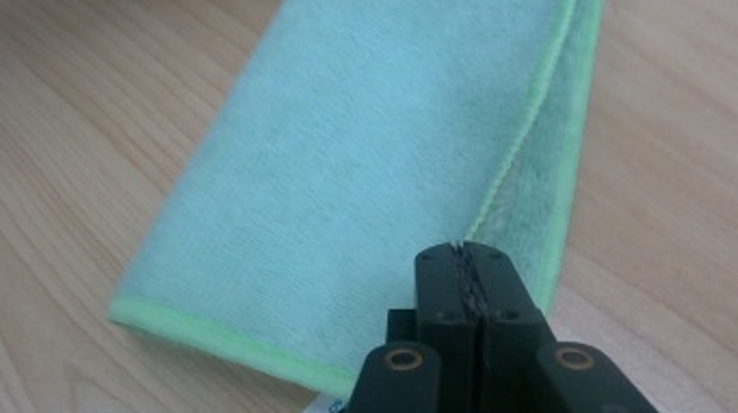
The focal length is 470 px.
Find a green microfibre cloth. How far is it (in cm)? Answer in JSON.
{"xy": [390, 145], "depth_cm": 16.5}
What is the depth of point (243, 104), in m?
0.177
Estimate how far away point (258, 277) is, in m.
0.143
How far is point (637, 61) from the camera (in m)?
0.176
